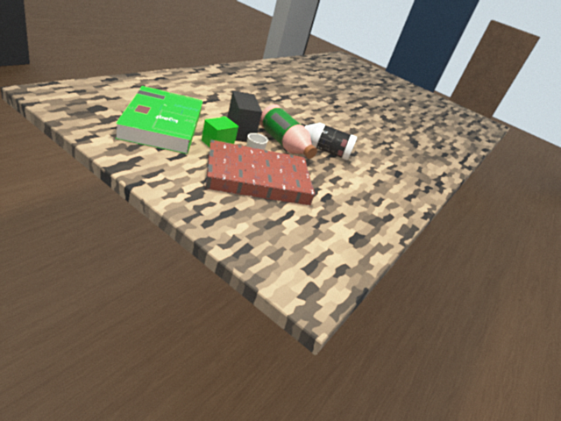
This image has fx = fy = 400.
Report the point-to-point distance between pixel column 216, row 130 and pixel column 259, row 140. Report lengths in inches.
5.0 inches
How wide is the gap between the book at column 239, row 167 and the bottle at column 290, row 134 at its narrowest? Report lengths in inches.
0.5 inches
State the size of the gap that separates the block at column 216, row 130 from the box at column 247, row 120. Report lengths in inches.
0.6 inches
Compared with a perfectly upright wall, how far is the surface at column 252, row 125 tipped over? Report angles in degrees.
0 degrees
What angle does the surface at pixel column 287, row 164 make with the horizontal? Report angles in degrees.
0 degrees
